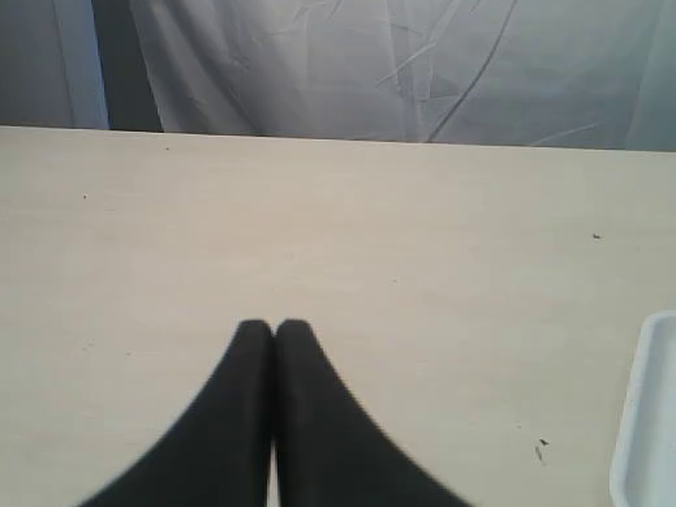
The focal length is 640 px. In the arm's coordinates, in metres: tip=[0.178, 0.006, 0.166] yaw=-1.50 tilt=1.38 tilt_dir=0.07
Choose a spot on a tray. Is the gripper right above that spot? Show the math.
Tray: at (655, 432)
Going straight down, the gripper lands: below the image
Gap right in the image ≈ 0.200 m
Gap up in the image ≈ 0.136 m
Image right, in the arm's axes = (cos(yaw), sin(yaw)) = (cos(-1.50), sin(-1.50)) = (0.071, -0.997)
Image up, in the arm's axes = (-sin(yaw), cos(yaw)) = (0.997, 0.071)
Move = gap right × image right + gap up × image up = 0.200 × (0.071, -0.997) + 0.136 × (0.997, 0.071) = (0.150, -0.190) m
Goal = tip + move = (0.178, 0.006) + (0.150, -0.190) = (0.328, -0.184) m
Distance to move = √(0.150² + (-0.190)²) = 0.242 m
Lined up (within 0.02 m)? 0.242 ≥ 0.02, so no
